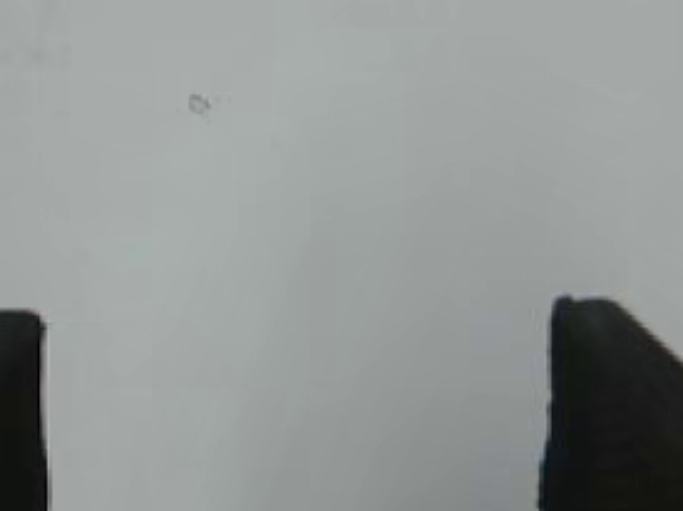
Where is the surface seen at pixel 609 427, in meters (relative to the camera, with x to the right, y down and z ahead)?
(0.022, 0.014, 0.101)

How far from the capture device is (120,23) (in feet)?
1.427

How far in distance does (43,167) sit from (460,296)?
0.469 feet

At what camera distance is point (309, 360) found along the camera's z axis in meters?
0.372

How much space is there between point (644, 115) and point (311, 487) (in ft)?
0.594

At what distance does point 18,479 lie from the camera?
0.350 feet

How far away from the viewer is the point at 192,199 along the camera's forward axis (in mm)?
398

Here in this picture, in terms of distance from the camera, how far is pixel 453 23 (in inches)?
17.62

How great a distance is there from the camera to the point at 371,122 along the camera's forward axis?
1.381 ft

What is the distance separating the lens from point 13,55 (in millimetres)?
423

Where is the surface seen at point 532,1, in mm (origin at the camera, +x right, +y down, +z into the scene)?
(72, -96, 456)

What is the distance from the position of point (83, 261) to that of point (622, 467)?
30.2 centimetres

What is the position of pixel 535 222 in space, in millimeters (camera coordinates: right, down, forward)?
(64, -11, 404)

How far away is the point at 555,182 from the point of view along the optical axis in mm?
414

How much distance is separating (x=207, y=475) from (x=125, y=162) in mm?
112

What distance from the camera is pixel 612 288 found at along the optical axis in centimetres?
39.3

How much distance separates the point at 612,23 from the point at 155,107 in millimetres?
174

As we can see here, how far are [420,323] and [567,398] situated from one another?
10.59 inches

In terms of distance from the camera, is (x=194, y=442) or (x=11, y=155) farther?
(x=11, y=155)

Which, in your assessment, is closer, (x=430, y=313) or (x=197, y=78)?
(x=430, y=313)
